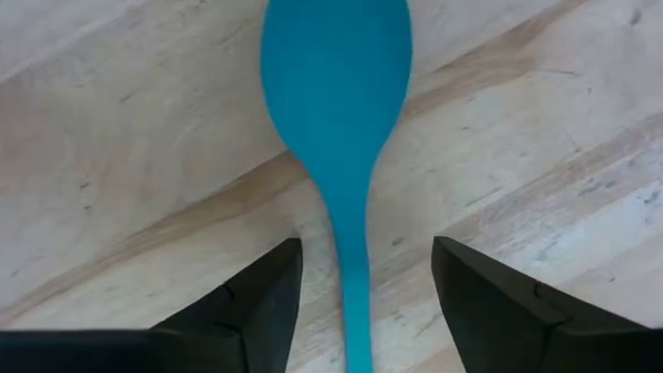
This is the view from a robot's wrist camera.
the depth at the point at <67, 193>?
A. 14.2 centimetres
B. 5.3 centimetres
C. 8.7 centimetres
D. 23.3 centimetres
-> C
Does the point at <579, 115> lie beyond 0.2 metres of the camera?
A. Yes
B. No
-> B
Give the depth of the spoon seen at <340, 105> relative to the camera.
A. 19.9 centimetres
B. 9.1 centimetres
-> B
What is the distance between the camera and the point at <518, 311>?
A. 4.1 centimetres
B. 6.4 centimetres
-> B
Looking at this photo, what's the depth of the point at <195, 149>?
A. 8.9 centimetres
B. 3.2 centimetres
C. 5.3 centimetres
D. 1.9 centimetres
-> A
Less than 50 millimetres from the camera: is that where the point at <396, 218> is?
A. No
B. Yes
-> A
